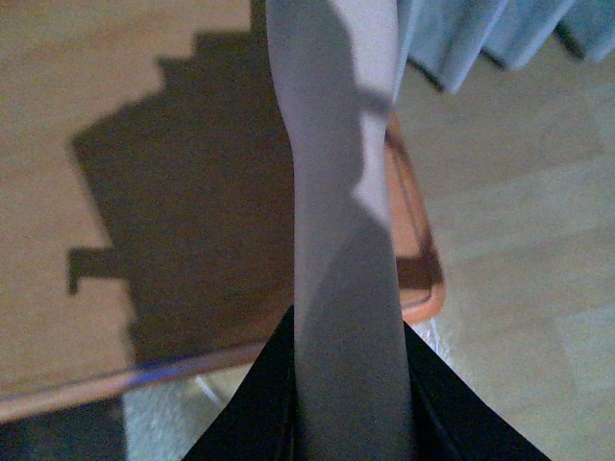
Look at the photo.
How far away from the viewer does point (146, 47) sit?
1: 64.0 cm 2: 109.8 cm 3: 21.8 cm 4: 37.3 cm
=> 3
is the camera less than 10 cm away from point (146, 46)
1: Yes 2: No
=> 2
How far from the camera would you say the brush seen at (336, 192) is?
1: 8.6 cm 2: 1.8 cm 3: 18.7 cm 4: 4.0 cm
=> 1
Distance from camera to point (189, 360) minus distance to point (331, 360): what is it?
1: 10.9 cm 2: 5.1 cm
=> 1
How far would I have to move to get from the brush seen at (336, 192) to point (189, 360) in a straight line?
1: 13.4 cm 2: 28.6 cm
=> 1
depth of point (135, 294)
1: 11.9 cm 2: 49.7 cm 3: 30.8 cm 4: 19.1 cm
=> 4
